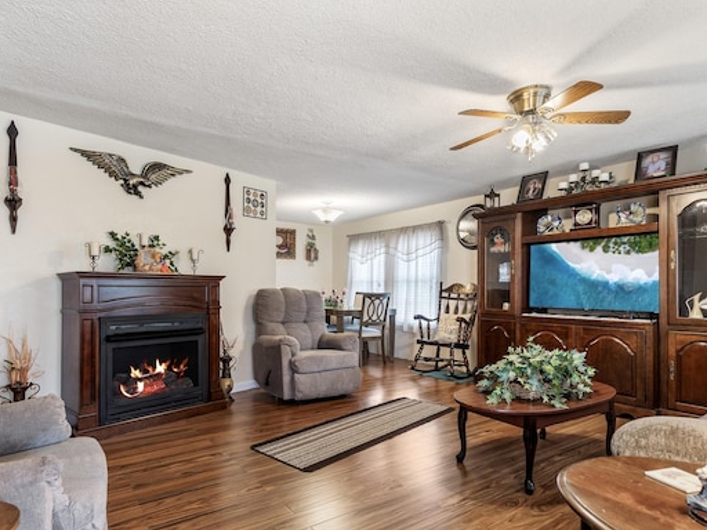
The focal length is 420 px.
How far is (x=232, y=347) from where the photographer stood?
4.36 metres

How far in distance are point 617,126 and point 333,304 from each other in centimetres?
456

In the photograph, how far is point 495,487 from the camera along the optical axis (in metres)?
2.39

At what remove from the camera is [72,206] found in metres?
3.28

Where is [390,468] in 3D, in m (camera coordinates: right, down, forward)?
(0.22, 1.26, 2.61)

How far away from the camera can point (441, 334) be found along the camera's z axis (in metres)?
5.60

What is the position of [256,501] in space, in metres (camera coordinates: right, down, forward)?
(-0.52, 1.25, 2.16)

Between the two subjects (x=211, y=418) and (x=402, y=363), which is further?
(x=402, y=363)

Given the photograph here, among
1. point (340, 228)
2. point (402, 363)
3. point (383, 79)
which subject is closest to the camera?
point (383, 79)

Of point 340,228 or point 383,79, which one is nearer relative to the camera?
point 383,79

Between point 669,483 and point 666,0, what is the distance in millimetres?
1914

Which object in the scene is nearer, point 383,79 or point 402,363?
point 383,79

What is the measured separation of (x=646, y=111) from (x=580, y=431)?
2383 millimetres

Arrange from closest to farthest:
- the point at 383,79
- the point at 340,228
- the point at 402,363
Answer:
the point at 383,79, the point at 402,363, the point at 340,228

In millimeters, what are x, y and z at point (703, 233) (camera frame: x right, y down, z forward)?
(2808, -246, 3590)

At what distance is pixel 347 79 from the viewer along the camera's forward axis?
2.55 metres

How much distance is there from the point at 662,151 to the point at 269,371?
4.05 meters

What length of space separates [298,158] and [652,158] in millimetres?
3129

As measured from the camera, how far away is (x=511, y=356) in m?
2.65

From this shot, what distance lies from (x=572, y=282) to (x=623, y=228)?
2.28 feet

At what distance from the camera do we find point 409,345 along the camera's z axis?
21.5 ft

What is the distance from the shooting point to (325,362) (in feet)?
13.5

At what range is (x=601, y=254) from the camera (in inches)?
167
